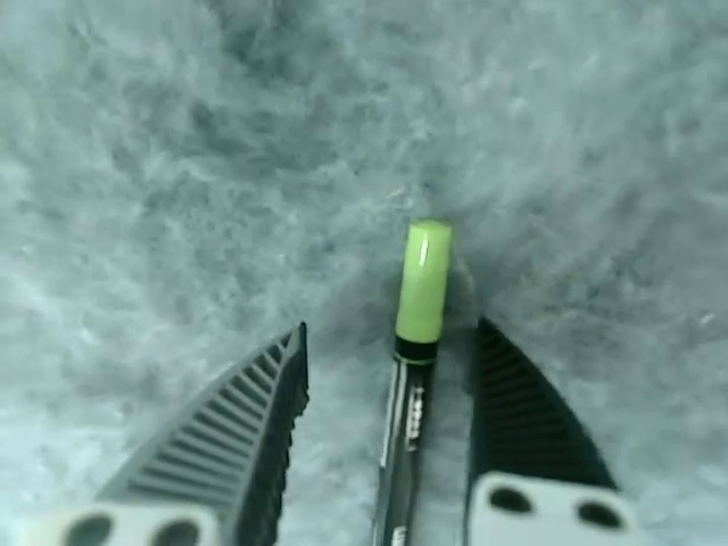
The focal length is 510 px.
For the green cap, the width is 0.4in.
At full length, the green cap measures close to 1.1in.
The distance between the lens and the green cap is 4.6in.
